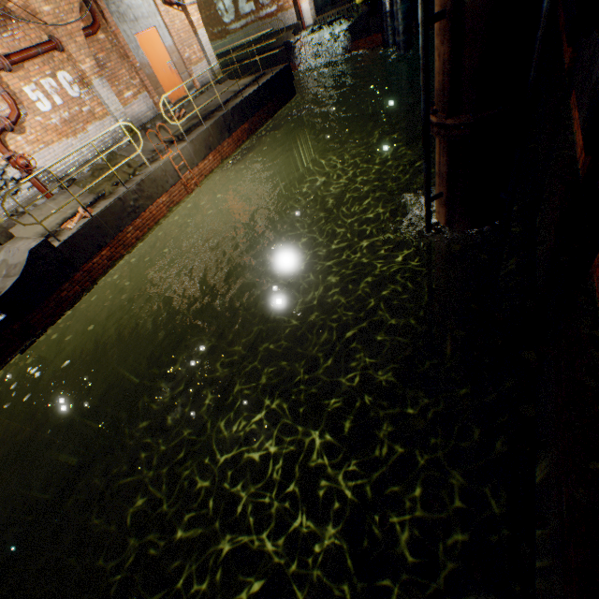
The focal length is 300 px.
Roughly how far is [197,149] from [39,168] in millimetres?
4356

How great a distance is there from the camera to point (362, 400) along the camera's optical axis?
765cm

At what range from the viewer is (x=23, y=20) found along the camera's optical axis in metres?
7.33

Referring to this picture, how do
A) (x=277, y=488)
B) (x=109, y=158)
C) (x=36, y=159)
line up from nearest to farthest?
(x=277, y=488)
(x=36, y=159)
(x=109, y=158)

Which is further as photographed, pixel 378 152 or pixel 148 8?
pixel 378 152

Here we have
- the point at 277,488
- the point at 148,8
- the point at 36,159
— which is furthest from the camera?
the point at 148,8

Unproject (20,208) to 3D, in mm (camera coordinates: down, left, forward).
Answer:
(-2442, 7477, 8016)

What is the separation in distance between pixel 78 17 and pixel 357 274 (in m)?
11.0

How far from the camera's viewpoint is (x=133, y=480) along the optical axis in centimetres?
791

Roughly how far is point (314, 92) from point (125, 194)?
15418 mm

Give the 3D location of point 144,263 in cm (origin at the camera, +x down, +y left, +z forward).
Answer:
(-107, 462, 893)

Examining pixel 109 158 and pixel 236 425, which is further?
pixel 109 158

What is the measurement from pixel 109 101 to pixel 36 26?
2034 mm

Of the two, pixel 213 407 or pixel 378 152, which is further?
pixel 378 152

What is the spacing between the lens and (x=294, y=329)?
10.1m

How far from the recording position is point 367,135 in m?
17.8

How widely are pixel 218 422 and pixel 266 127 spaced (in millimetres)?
11734

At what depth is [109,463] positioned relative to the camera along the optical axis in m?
8.12

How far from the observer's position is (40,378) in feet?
23.8

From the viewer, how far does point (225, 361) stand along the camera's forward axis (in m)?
9.73

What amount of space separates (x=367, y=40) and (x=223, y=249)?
13.8 meters

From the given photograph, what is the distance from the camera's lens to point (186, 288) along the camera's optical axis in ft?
33.9

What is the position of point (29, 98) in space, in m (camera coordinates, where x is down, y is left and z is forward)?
(-5.35, 7.20, 7.99)
